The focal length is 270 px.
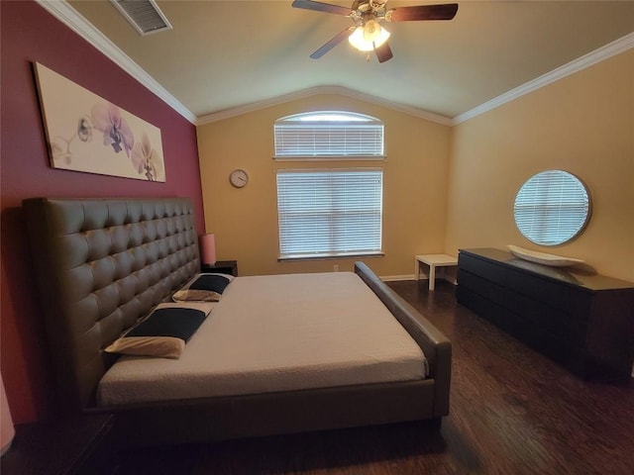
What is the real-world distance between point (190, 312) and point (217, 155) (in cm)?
260

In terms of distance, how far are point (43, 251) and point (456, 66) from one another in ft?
11.7

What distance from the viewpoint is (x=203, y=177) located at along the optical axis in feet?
12.5

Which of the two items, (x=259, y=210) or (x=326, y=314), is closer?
(x=326, y=314)

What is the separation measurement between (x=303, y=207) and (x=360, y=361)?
9.57ft

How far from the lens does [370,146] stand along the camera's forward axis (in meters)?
4.11

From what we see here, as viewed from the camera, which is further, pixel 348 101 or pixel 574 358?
pixel 348 101

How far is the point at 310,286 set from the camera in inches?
106

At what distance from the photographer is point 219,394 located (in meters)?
1.42

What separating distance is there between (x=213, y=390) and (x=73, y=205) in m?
1.18

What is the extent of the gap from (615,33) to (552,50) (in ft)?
1.20

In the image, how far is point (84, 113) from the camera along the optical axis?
5.27 ft

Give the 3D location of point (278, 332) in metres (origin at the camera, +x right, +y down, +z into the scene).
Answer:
(-0.26, 0.64, 1.79)

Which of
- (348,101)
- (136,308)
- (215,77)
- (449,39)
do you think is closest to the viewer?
(136,308)

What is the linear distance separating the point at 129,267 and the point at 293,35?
2.25 m

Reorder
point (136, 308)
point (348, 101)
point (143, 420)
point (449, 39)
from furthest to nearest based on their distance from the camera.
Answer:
point (348, 101)
point (449, 39)
point (136, 308)
point (143, 420)

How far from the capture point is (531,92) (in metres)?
2.83

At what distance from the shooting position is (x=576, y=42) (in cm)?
212

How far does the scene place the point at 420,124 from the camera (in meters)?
4.14

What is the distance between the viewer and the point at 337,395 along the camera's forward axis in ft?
4.77

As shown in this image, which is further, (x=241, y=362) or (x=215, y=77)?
(x=215, y=77)

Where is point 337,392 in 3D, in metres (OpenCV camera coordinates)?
(0.11, 0.84, 1.45)

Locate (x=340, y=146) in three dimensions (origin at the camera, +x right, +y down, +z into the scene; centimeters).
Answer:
(35, -138, 405)
